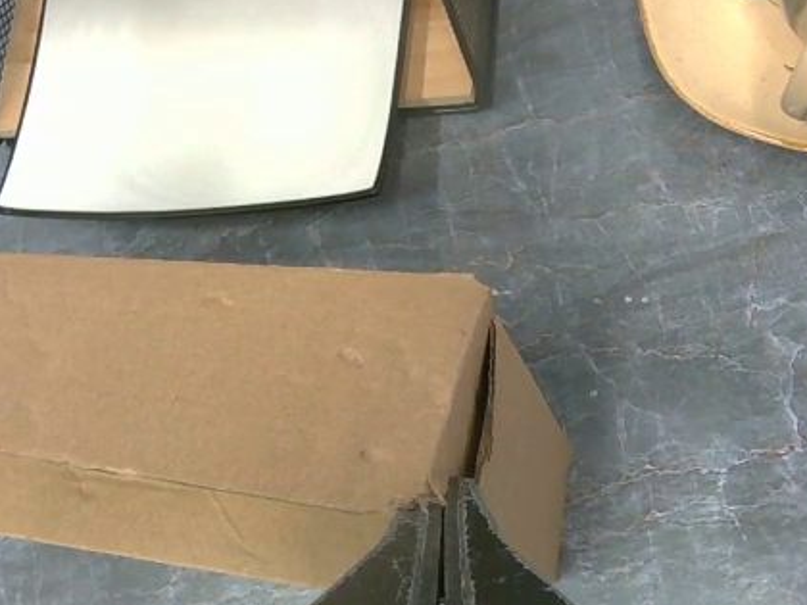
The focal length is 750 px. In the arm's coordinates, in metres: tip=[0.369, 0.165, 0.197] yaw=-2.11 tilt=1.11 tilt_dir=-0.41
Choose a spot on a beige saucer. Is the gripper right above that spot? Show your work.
Beige saucer: at (700, 45)
Spot straight below the gripper: (545, 528)
Gap right in the picture ≈ 0.073 m
Gap up in the picture ≈ 0.209 m
Picture right, in the arm's axes = (cos(yaw), sin(yaw)) = (cos(-2.11), sin(-2.11)) = (-0.513, -0.858)
Picture up, in the arm's axes = (-sin(yaw), cos(yaw)) = (0.858, -0.513)
Move = gap right × picture right + gap up × picture up = 0.073 × (-0.513, -0.858) + 0.209 × (0.858, -0.513) = (0.142, -0.170) m
Target = tip + move = (0.369, 0.165) + (0.142, -0.170) = (0.511, -0.005) m
Length of the move = √(0.142² + (-0.170)²) = 0.222 m
Lined up (within 0.02 m)? 0.222 ≥ 0.02, so no
